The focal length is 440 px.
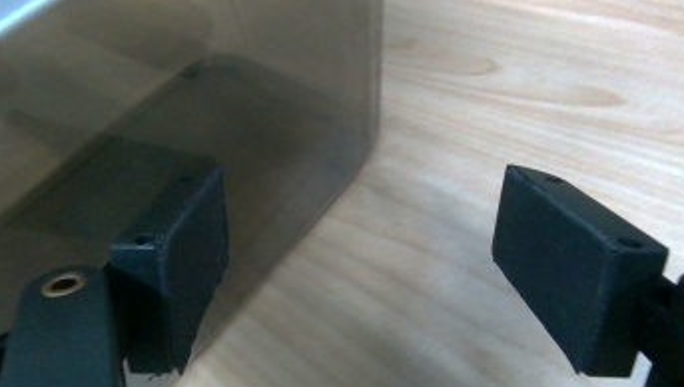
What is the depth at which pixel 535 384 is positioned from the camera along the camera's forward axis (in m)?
0.127

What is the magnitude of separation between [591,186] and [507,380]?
0.247 feet

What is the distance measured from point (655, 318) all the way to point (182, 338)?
0.247ft

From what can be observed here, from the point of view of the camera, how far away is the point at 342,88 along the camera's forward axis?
0.452 ft

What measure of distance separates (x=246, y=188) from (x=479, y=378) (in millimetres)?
86

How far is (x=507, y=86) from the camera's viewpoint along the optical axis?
18.9 cm

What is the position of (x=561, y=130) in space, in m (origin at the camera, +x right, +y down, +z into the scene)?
(0.086, -0.025, 0.173)

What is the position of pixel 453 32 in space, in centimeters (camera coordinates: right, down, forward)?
(5.5, -7.9, 21.3)

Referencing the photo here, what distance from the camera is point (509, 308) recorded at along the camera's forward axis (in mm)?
139

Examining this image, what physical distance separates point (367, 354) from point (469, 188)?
0.232 ft

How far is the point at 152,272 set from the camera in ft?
0.215

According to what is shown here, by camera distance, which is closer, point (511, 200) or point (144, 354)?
point (144, 354)

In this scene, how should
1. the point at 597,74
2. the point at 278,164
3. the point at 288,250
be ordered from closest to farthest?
the point at 278,164
the point at 288,250
the point at 597,74

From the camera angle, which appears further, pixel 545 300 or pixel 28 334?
pixel 545 300

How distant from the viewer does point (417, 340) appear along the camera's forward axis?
13.7cm

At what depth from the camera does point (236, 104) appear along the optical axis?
0.108 meters

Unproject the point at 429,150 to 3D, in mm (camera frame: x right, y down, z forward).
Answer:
(35, -17, 177)

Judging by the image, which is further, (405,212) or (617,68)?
(617,68)

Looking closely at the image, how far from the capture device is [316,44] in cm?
11.8

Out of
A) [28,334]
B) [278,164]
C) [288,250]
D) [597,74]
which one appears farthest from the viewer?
[597,74]

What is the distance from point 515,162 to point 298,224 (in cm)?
8.6

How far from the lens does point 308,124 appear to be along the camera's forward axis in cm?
13.4
